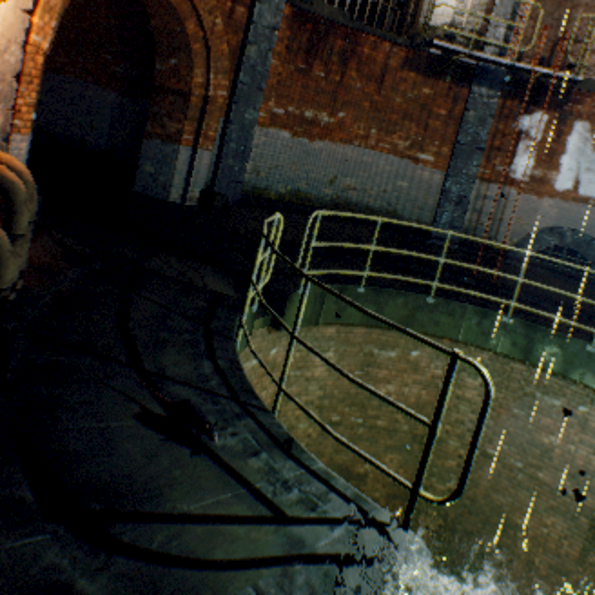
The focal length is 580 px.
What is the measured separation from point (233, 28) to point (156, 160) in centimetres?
289

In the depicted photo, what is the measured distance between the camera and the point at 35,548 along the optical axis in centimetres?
305

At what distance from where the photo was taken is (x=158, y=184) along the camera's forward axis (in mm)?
10906

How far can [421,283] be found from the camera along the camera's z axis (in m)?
11.2

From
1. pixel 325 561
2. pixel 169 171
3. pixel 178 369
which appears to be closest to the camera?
pixel 325 561

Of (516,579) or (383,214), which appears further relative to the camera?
(383,214)

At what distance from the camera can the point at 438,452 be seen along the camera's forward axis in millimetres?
11725

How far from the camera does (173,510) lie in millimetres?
3700

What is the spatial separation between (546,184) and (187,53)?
848 cm

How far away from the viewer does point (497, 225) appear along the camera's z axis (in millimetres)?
13452

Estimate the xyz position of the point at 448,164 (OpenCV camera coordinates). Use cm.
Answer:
(355, -317, 1313)

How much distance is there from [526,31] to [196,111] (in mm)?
7707

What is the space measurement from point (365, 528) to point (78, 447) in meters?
1.93

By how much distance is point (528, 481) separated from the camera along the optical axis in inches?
442

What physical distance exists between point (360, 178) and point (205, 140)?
3943 millimetres

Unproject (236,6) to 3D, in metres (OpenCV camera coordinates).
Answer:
(-1.14, -5.47, 10.17)

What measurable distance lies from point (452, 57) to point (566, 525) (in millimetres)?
9592

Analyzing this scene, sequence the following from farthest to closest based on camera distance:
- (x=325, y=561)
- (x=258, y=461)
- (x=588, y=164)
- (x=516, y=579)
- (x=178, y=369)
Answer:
(x=588, y=164), (x=516, y=579), (x=178, y=369), (x=258, y=461), (x=325, y=561)

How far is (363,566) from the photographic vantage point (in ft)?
12.3

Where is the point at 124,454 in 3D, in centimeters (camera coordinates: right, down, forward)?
(-114, 99, 409)

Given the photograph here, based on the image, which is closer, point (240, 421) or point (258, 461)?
point (258, 461)

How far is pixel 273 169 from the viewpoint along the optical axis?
478 inches
